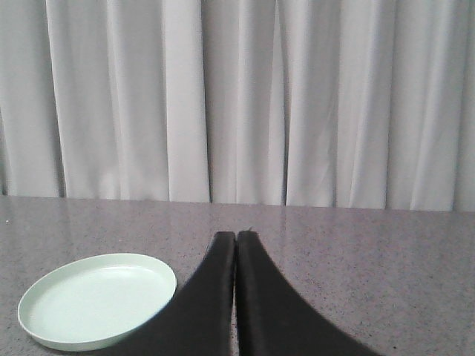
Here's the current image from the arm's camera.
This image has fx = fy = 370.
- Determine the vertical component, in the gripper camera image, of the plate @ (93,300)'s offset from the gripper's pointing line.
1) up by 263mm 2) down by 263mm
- 2
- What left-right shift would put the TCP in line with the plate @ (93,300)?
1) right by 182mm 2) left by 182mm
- 2
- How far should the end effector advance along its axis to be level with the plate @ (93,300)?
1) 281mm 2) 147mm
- 1
